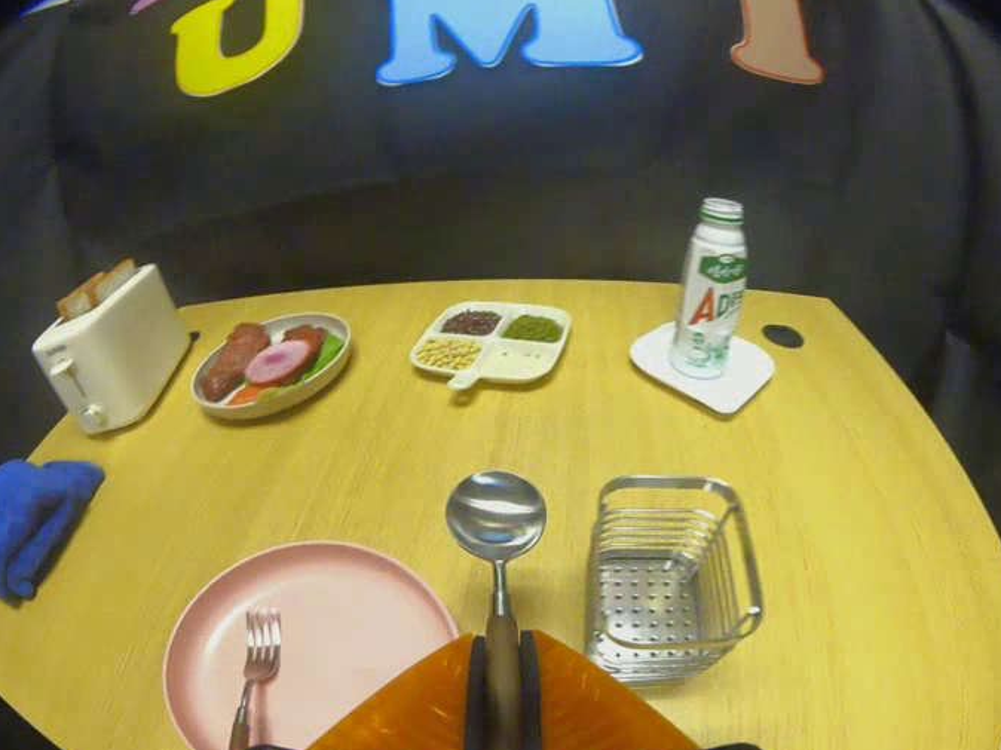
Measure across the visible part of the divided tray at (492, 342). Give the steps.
Physical size: about 16.9 cm
Edges: (415, 346), (565, 346)
Apparent size = 565 - 415 = 150 px
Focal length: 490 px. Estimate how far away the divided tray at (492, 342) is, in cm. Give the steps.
Depth = focal length * physical size / apparent size = 490 * 16.9 / 150 = 55.2 cm
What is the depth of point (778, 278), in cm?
60.1
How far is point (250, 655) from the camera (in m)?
0.26
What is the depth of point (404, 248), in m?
0.67
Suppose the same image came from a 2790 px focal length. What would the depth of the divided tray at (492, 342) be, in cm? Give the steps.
Depth = focal length * physical size / apparent size = 2790 * 16.9 / 150 = 314.3 cm
